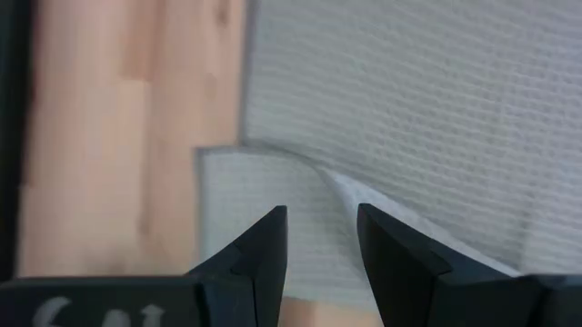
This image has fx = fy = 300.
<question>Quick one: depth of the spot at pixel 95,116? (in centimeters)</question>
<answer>Approximately 21.5 cm.</answer>
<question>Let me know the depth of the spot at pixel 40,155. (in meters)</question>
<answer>Roughly 0.219 m.</answer>
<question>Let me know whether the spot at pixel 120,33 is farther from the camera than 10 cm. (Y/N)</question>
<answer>Y</answer>
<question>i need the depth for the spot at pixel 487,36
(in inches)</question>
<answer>Roughly 7.4 in from the viewpoint.</answer>
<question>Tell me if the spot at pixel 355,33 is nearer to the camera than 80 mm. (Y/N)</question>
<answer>N</answer>
